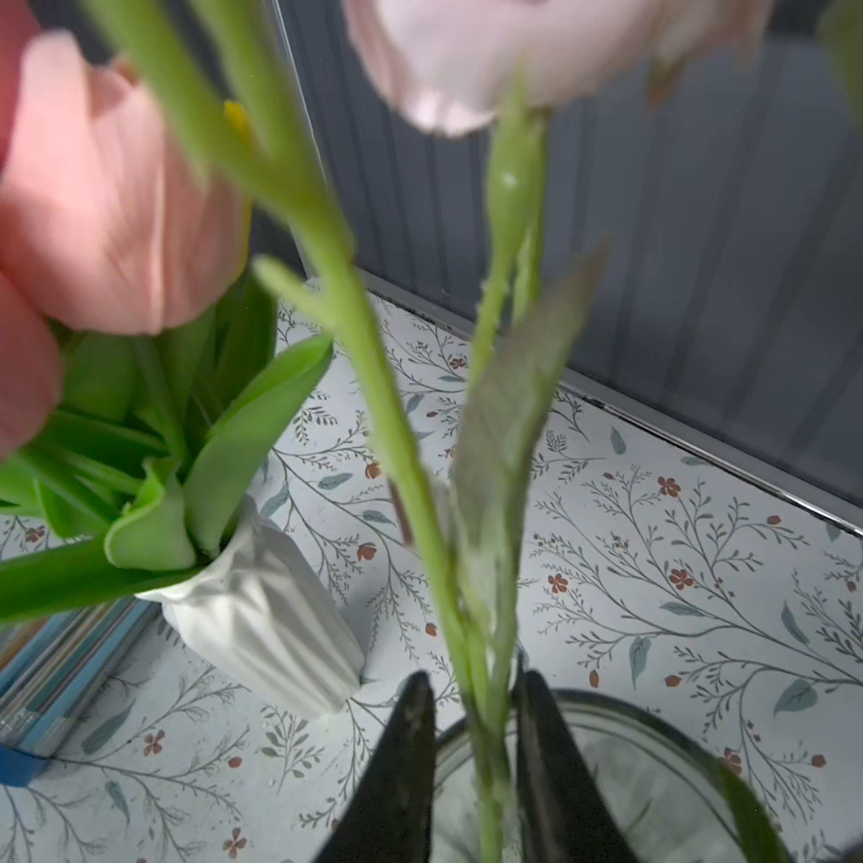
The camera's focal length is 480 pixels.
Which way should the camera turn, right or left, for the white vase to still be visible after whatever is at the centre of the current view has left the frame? left
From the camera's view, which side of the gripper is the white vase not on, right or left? right
